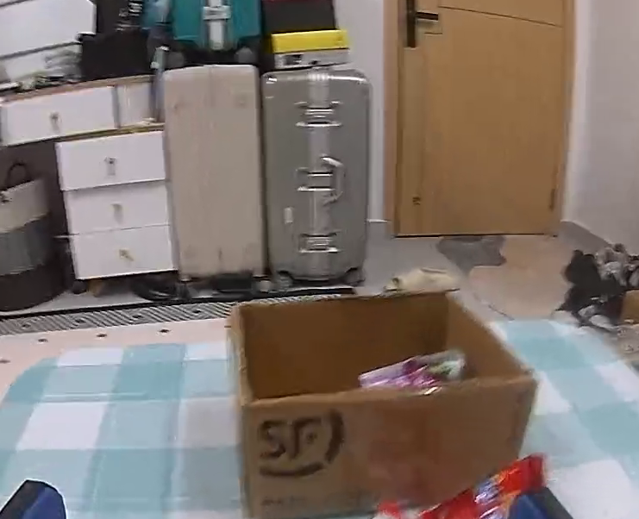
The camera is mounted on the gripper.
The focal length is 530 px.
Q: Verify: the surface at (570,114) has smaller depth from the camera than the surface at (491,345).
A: no
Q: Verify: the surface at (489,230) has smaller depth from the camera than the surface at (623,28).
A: no
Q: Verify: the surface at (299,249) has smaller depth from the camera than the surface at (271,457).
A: no
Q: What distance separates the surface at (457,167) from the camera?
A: 9.4 ft
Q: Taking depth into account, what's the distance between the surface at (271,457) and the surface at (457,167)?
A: 8.8 ft
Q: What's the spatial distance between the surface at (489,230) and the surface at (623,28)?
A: 4.8 ft
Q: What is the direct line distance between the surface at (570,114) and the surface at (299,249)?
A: 6.5 ft
